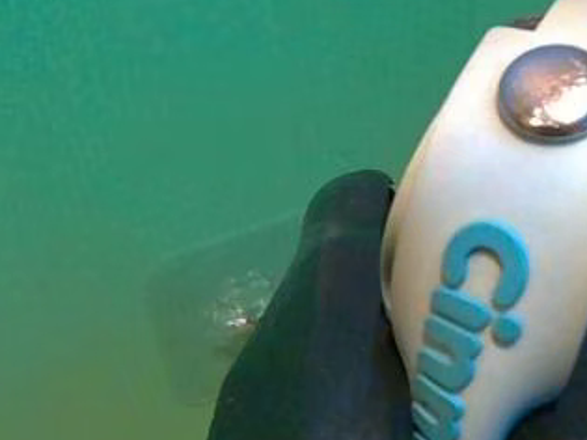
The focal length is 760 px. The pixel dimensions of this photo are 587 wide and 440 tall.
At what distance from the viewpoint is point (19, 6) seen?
0.163 m

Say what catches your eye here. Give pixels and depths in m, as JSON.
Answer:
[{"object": "metal stud", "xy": [556, 94], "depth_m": 0.060}]

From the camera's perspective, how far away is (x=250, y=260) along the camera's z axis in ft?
0.743

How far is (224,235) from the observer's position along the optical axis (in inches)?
8.59

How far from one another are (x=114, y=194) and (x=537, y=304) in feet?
0.505

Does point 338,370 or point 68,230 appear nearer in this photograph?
point 338,370

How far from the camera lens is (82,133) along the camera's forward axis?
0.185m

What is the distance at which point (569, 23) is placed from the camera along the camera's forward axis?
0.065 m

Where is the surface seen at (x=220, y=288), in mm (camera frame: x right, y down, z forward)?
(-21, 19, 228)

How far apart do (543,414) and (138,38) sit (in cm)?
14.0

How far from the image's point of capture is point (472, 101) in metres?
0.063

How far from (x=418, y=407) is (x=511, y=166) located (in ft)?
0.069

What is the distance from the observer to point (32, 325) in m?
0.211

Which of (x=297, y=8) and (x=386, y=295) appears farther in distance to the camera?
(x=297, y=8)

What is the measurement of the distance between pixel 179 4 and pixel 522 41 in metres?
0.125

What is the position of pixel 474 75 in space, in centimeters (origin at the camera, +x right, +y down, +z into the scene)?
(1.6, -1.2, 6.4)

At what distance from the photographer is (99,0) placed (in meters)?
0.168
